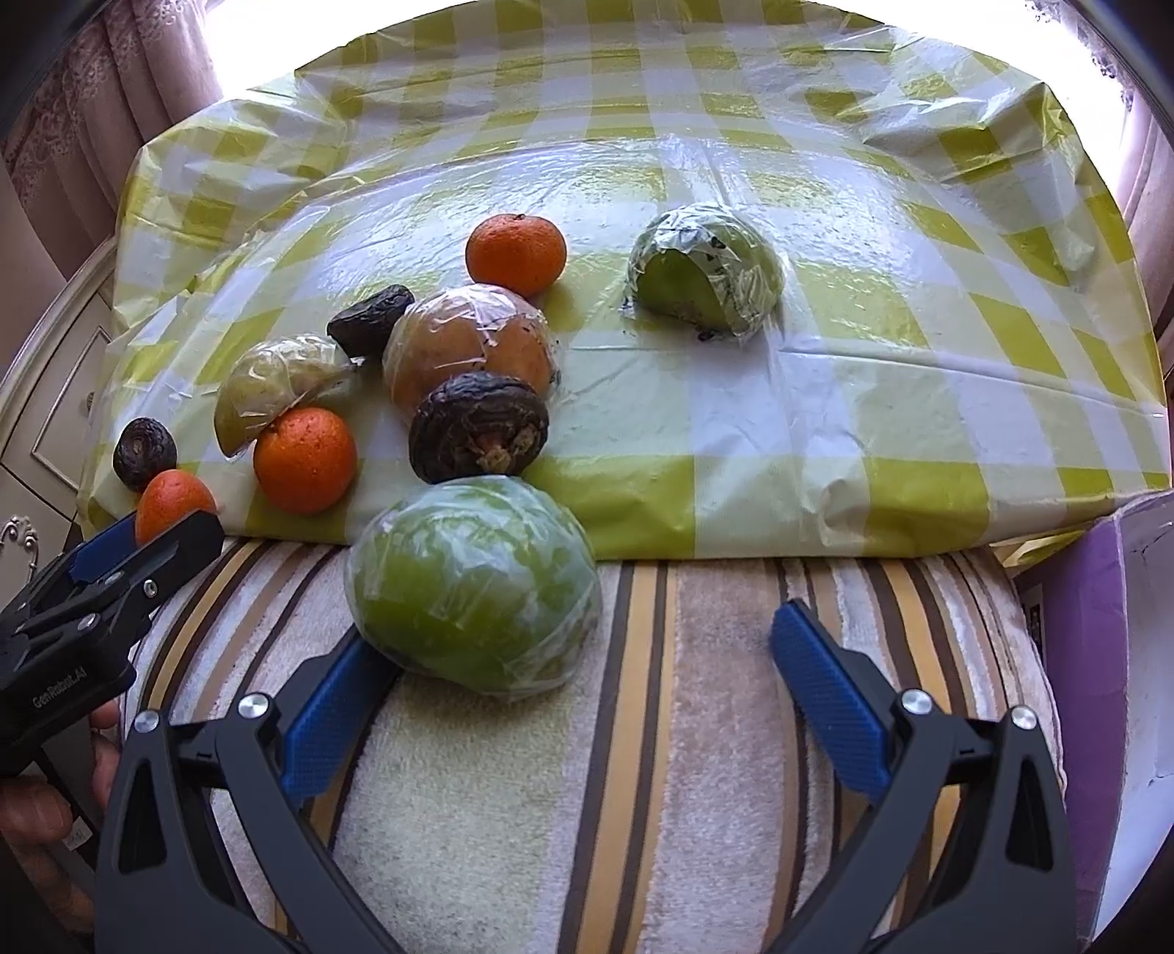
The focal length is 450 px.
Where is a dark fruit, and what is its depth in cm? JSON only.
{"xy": [483, 422], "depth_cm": 11.1}
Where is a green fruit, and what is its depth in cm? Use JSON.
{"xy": [475, 581], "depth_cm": 8.0}
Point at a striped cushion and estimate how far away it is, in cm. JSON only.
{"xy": [654, 806], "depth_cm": 7.3}
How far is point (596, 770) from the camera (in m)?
0.08
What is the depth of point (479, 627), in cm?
7.9
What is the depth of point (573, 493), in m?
0.13
